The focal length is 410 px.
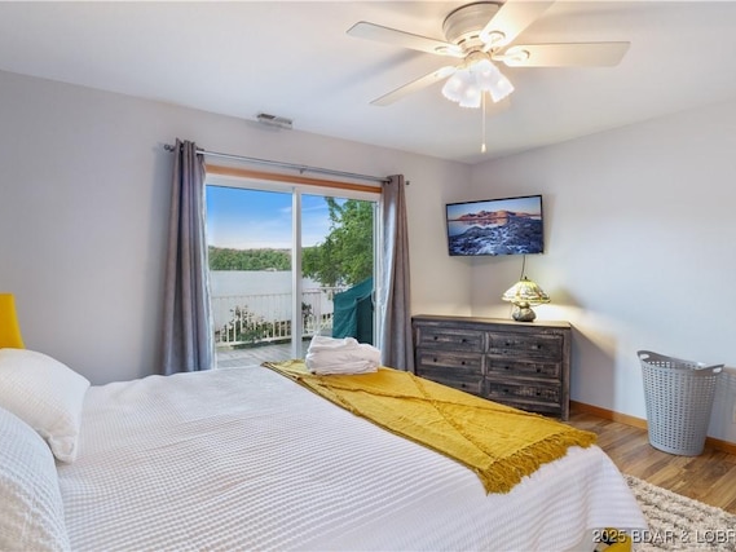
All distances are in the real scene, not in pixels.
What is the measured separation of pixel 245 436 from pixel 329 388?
61cm

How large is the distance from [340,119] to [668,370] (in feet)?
9.58

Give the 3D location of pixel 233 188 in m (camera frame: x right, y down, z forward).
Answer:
(-1.06, -0.69, 3.20)

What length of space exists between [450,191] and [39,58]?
3.45 meters

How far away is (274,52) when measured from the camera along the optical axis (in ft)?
7.09

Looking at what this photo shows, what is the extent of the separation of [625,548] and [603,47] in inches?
74.9

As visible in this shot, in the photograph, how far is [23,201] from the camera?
7.86 feet

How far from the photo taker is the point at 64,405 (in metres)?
1.29

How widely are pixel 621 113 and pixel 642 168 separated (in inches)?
20.0

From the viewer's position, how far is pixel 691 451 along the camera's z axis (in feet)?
9.09

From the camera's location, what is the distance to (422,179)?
163 inches

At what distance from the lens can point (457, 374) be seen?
3.69 meters

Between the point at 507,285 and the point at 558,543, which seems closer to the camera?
the point at 558,543

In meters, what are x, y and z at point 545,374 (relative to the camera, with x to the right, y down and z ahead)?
(1.46, 0.81, 3.40)

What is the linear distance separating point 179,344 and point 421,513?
226cm

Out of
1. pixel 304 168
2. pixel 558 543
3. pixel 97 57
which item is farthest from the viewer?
pixel 304 168

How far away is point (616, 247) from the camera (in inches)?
134

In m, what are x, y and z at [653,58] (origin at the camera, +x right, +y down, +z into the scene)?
(1.54, -1.18, 2.23)

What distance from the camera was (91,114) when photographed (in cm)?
257

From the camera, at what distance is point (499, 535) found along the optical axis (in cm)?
109

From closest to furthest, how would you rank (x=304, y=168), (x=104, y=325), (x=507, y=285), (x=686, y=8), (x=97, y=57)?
(x=686, y=8) < (x=97, y=57) < (x=104, y=325) < (x=304, y=168) < (x=507, y=285)

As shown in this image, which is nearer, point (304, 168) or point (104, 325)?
point (104, 325)

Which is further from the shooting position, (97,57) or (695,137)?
(695,137)
